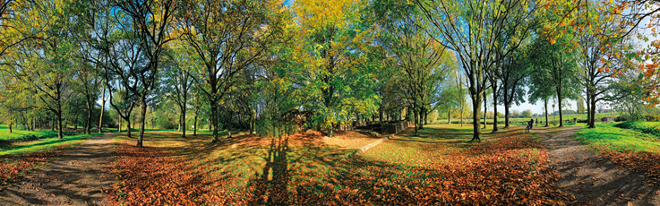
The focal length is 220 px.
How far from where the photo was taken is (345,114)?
44.6ft

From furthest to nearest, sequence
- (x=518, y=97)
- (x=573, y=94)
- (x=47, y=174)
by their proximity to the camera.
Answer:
(x=518, y=97) > (x=573, y=94) > (x=47, y=174)

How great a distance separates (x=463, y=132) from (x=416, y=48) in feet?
32.6

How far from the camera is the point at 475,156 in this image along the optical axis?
9344 mm

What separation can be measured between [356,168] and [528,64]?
20446mm

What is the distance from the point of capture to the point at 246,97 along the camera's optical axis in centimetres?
2242

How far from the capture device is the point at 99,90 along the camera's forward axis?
85.0ft

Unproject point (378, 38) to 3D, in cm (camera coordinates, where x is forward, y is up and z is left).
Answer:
(1991, 581, -433)

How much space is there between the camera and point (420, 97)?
23.5 m

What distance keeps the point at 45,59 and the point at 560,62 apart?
41569 millimetres

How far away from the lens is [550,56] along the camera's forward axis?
18.7m

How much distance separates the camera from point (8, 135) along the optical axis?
20.3 meters

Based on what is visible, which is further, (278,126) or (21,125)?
(21,125)

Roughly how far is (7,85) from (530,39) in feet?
144

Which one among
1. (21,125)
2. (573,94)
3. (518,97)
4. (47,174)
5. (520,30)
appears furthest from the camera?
(21,125)

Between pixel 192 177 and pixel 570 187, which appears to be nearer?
pixel 570 187

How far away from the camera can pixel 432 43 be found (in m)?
25.6

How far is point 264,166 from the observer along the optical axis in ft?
29.9

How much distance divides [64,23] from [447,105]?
3919 centimetres

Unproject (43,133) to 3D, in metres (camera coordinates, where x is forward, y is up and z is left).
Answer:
(24.89, -3.46, 32.08)

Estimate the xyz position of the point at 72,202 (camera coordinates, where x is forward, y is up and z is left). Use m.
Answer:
(5.65, -2.54, 6.56)

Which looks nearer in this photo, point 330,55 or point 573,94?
point 330,55

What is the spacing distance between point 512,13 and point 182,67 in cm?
2659
